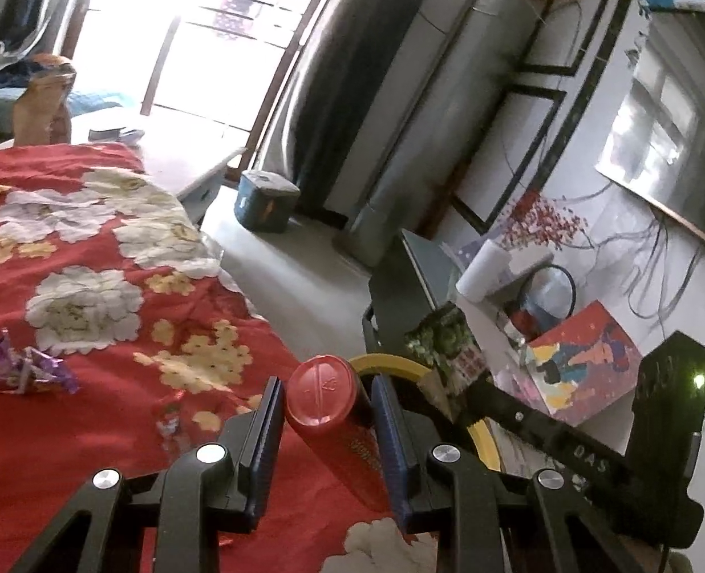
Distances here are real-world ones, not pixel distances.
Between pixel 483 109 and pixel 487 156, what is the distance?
0.872 ft

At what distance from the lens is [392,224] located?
186.6 cm

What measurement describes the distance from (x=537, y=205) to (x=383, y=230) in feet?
3.209

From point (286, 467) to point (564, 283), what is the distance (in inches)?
41.83

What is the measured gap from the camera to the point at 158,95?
1.835m

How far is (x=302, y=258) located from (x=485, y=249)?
3.183 feet

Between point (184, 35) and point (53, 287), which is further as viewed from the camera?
point (184, 35)

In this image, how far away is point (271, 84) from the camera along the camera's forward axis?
1880 millimetres

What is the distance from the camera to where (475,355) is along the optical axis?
0.220 m

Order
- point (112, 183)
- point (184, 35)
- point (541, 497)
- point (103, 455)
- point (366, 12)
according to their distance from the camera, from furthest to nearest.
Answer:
1. point (184, 35)
2. point (366, 12)
3. point (112, 183)
4. point (103, 455)
5. point (541, 497)

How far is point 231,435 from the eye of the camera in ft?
0.268

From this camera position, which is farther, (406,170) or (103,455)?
(406,170)

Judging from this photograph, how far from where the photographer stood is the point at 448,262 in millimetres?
1274

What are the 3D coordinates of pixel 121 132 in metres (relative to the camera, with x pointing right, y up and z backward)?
(-0.782, 0.551, -0.937)

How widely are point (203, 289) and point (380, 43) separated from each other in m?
1.836

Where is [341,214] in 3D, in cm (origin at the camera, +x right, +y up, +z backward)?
(-6.6, 45.2, -217.0)

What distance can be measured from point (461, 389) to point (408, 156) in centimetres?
167.1

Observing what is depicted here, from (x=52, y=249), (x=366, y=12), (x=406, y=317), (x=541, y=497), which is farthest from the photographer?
(x=366, y=12)

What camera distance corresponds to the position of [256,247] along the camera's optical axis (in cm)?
163.5

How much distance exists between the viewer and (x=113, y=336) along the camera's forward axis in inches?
9.37

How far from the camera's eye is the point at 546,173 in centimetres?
121.8

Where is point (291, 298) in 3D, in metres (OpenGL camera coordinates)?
(-0.249, -0.047, -1.432)
